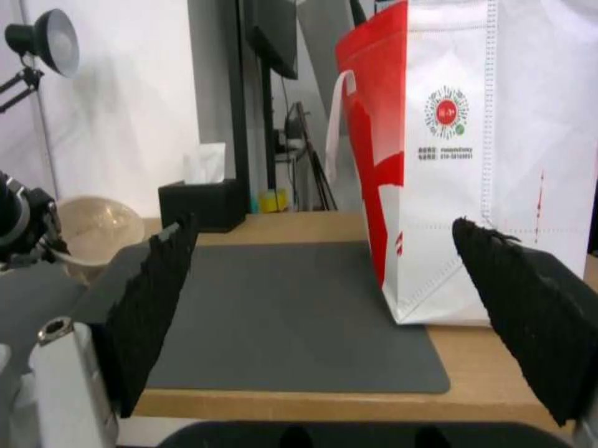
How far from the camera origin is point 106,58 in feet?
3.11

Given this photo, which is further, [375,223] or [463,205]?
[375,223]

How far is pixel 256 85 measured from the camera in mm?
1434

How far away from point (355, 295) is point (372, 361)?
133 millimetres

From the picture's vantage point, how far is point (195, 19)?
0.95 metres

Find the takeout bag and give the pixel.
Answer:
[498, 187]

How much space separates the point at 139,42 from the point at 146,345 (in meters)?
1.06

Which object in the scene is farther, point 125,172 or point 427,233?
point 125,172

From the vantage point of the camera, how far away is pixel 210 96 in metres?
1.04

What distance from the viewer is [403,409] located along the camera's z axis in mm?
302

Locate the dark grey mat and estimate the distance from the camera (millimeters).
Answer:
(292,312), 446 millimeters

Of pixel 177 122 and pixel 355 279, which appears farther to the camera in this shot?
pixel 177 122

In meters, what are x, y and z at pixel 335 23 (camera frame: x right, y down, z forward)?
(0.200, -0.852, 1.717)

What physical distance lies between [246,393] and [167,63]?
872 millimetres

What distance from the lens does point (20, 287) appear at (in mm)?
569

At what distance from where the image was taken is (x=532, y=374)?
89mm

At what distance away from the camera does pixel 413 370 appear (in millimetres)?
332

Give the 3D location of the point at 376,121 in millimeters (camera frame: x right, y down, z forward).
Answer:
(99, -99, 392)

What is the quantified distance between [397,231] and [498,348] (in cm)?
15.7
